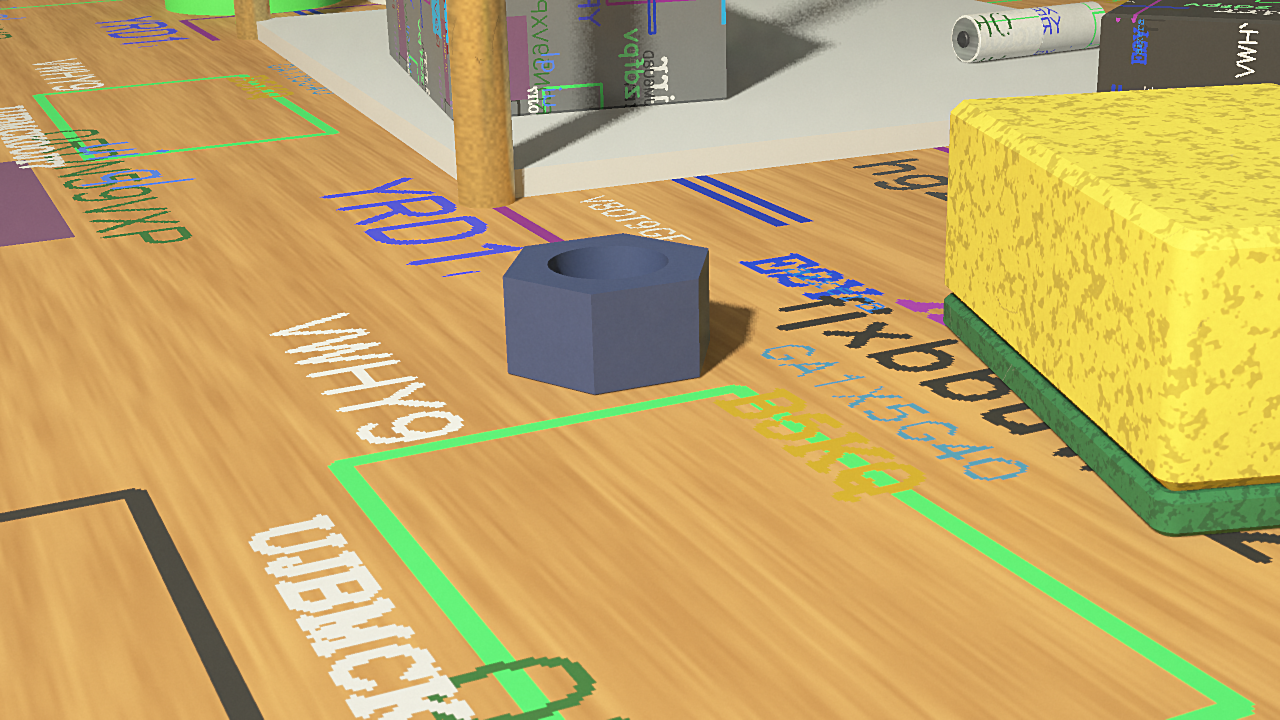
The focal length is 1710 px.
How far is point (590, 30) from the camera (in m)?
0.457
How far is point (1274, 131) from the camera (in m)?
0.259
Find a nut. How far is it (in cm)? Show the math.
Position in the image: (607, 314)
Endpoints: (505, 315), (709, 312)
Apparent size = sqrt((709 - 505)**2 + (315 - 312)**2) = 204 px
Actual size ~ 3.3 cm
Distance = focal length * actual size / apparent size = 1710 * 3.3 / 204 = 27.7 cm
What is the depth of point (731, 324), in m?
0.307
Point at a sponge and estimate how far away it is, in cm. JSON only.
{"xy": [1131, 286], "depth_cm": 22.1}
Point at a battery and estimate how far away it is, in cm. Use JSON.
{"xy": [1027, 31], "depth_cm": 52.0}
